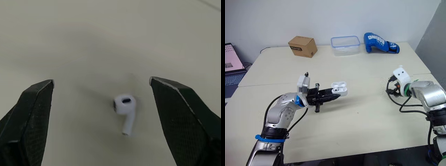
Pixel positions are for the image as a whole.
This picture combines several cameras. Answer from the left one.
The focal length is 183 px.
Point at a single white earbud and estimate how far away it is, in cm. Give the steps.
Location: (126, 109)
Opposite edges: (124, 94), (124, 135)
Size in the image = 135 - 94 = 41 px
Real size ~ 2.7 cm
Depth = focal length * real size / size in the image = 183 * 2.7 / 41 = 12.1 cm
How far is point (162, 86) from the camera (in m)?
0.09
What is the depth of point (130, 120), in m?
0.13
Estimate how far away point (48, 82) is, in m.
0.09
